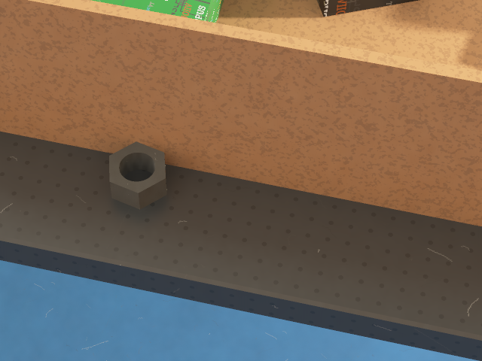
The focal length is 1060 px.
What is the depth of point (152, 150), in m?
0.616
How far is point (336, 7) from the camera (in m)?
0.695
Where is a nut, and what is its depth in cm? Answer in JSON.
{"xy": [133, 162], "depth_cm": 62.2}
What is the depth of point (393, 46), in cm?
68.6
